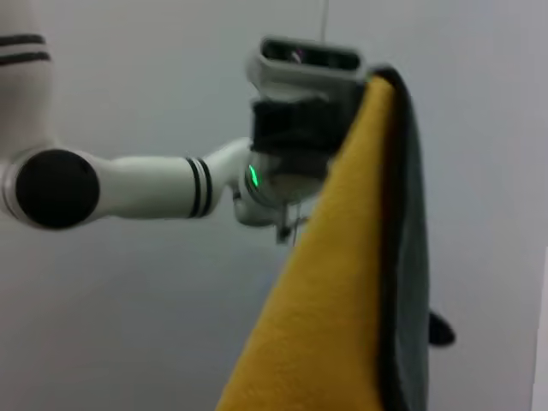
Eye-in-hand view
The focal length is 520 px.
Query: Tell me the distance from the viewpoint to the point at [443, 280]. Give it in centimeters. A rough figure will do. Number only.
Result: 76
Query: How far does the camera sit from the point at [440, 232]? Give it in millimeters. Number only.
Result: 767
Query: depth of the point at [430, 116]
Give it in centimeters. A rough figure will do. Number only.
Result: 77
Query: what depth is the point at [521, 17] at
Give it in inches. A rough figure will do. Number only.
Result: 32
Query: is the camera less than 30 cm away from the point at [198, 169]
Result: no
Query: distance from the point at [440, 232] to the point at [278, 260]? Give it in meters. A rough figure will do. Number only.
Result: 0.25
